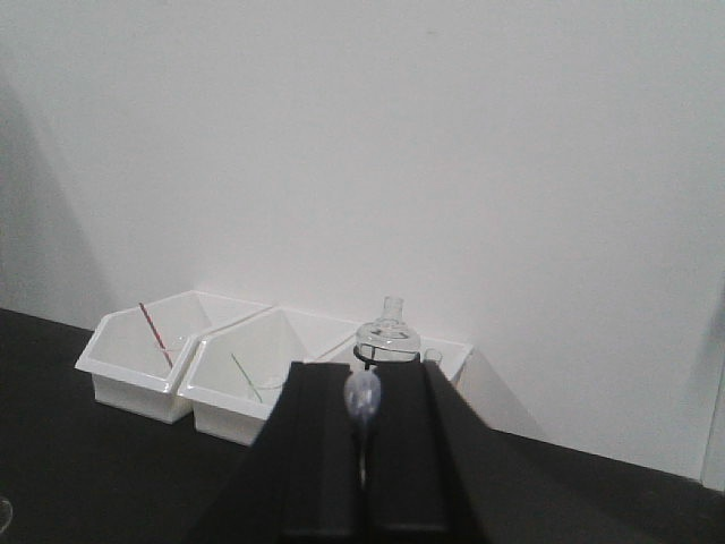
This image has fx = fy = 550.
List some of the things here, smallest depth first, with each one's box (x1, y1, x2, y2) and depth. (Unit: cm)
- clear glass bottle: [356, 296, 420, 362]; 64.2 cm
- white plastic bin: [76, 291, 270, 423]; 70.5 cm
- white plastic bin: [318, 337, 472, 386]; 74.6 cm
- white plastic bin: [179, 307, 357, 444]; 75.1 cm
- clear glass: [423, 348, 443, 366]; 75.5 cm

